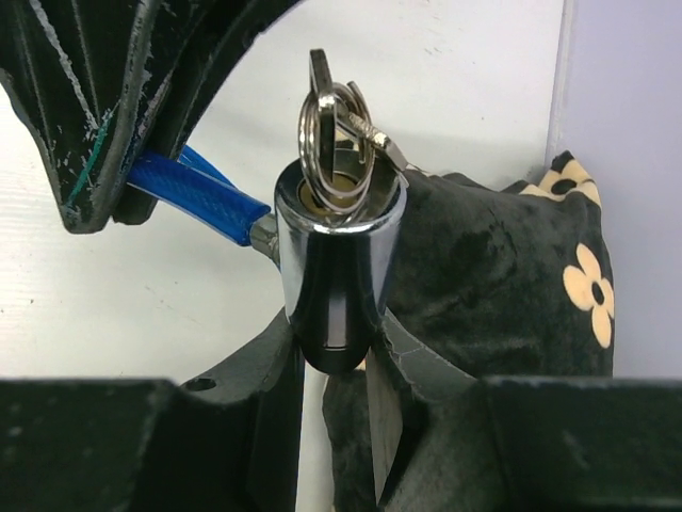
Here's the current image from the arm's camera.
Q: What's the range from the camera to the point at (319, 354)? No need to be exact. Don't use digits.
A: Four inches
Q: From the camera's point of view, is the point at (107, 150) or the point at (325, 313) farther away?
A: The point at (107, 150)
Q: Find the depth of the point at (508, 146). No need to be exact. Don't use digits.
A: Twenty-four inches
